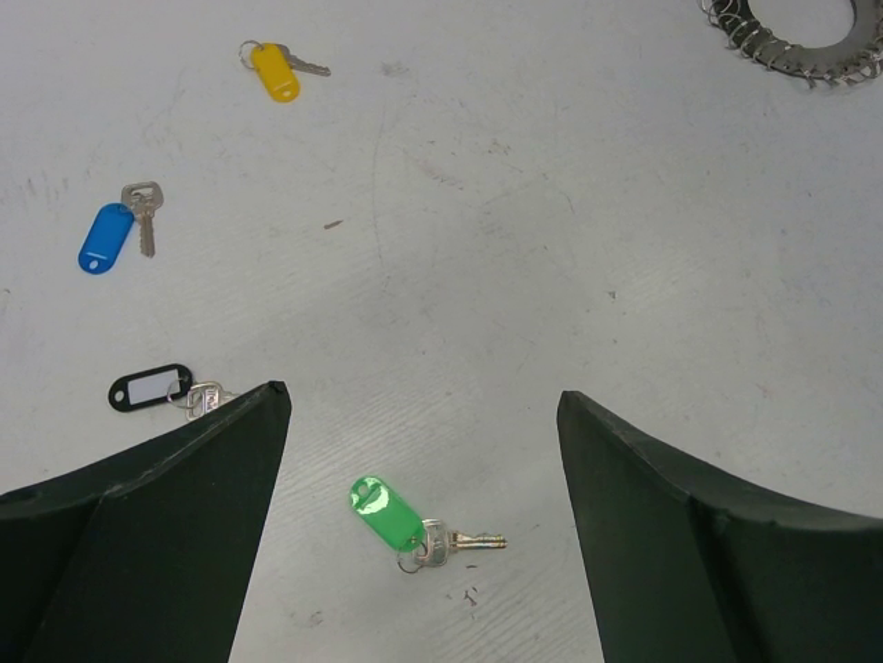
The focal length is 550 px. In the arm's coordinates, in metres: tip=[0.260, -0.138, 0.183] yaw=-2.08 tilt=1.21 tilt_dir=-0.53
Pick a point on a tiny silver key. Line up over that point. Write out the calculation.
Tiny silver key: at (443, 542)
Spot straight below the gripper: (416, 461)
Offset right in the picture ≈ 0.015 m
Offset up in the picture ≈ -0.043 m
Picture right, in the arm's axes = (cos(yaw), sin(yaw)) = (cos(-2.08), sin(-2.08)) = (-0.487, -0.873)
Picture up, in the arm's axes = (-sin(yaw), cos(yaw)) = (0.873, -0.487)
Move = offset right × picture right + offset up × picture up = 0.015 × (-0.487, -0.873) + (-0.043) × (0.873, -0.487) = (-0.045, 0.008) m
New position = tip + move = (0.260, -0.138) + (-0.045, 0.008) = (0.215, -0.130) m
Length of the move = √((-0.045)² + 0.008²) = 0.046 m
Lined up to begin with (within 0.02 m)? 0.046 ≥ 0.02, so no
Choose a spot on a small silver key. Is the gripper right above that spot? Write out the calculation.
Small silver key: at (142, 196)
Spot straight below the gripper: (416, 461)
Offset right in the picture ≈ -0.182 m
Offset up in the picture ≈ 0.164 m
Picture right, in the arm's axes = (cos(yaw), sin(yaw)) = (cos(-2.08), sin(-2.08)) = (-0.487, -0.873)
Picture up, in the arm's axes = (-sin(yaw), cos(yaw)) = (0.873, -0.487)
Move = offset right × picture right + offset up × picture up = -0.182 × (-0.487, -0.873) + 0.164 × (0.873, -0.487) = (0.232, 0.079) m
New position = tip + move = (0.260, -0.138) + (0.232, 0.079) = (0.492, -0.059) m
Length of the move = √(0.232² + 0.079²) = 0.245 m
Lined up (within 0.02 m)? 0.245 ≥ 0.02, so no
